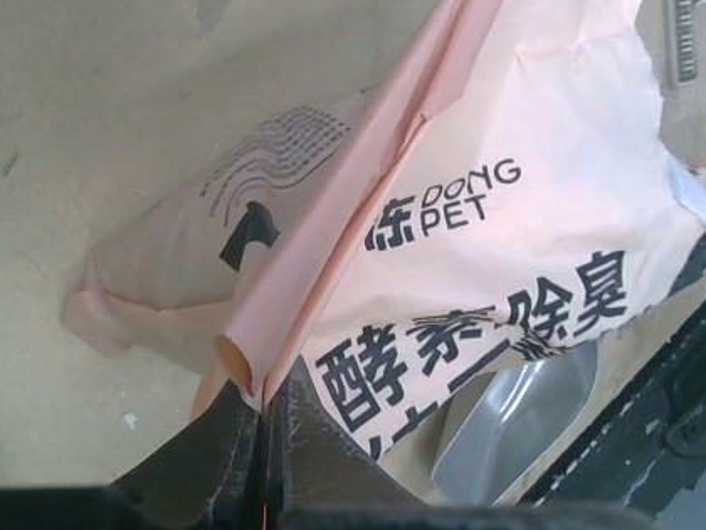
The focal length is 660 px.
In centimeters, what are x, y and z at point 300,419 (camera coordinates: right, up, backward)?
(-0.8, -2.4, -10.2)

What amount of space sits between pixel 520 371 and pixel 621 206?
0.920ft

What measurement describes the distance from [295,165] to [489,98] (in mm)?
52

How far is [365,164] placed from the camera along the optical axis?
126mm

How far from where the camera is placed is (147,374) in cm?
29.9

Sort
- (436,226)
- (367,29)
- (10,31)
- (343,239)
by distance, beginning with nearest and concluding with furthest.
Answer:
(343,239), (436,226), (10,31), (367,29)

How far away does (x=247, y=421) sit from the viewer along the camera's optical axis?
0.101 metres

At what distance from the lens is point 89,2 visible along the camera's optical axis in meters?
0.264

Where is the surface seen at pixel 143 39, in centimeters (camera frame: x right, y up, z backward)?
(-9.2, 9.9, -27.9)

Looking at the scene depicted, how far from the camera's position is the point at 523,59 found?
15.9 centimetres

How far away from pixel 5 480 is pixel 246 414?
0.725ft

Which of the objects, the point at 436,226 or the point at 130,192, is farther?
the point at 130,192

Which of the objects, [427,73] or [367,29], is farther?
[367,29]

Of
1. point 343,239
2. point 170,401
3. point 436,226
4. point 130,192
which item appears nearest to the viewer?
point 343,239

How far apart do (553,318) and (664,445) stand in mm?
449

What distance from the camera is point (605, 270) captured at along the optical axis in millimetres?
177

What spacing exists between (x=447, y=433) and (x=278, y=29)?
0.785 feet

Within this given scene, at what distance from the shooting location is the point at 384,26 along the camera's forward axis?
35.0 centimetres

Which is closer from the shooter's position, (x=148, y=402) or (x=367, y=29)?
(x=148, y=402)

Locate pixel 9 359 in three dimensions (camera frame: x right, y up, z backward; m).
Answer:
(-0.144, -0.039, -0.263)

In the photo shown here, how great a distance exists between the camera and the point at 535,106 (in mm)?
160

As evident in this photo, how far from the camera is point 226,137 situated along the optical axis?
0.306 meters

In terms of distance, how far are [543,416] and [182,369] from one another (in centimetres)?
24.2
